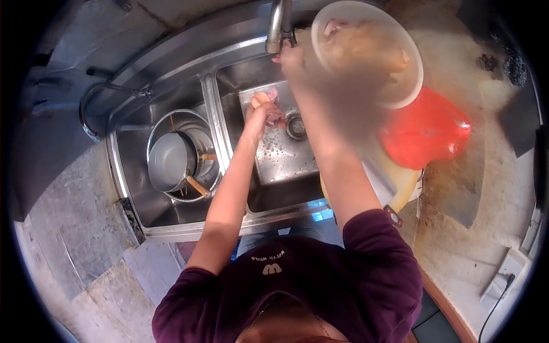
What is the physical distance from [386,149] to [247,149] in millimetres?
358

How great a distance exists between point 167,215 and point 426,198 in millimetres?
1118

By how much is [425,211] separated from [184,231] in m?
0.880

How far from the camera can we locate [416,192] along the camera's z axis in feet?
1.536

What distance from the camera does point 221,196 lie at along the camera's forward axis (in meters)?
0.349

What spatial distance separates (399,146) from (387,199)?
16.9 centimetres

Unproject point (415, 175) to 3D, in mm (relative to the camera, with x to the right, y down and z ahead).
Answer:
(447, 19, 447)

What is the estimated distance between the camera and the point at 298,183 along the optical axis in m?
0.780

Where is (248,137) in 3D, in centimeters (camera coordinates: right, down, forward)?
(-6.8, -7.3, 39.0)

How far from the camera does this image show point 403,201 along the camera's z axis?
46.5cm

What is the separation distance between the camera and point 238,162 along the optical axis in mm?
377

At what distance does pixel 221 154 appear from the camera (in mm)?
480

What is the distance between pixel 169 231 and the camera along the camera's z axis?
0.542 meters

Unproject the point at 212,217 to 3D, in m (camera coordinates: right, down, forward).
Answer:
(-0.134, 0.096, 0.328)

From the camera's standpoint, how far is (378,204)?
0.230 metres

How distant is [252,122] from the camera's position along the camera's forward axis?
1.273 feet
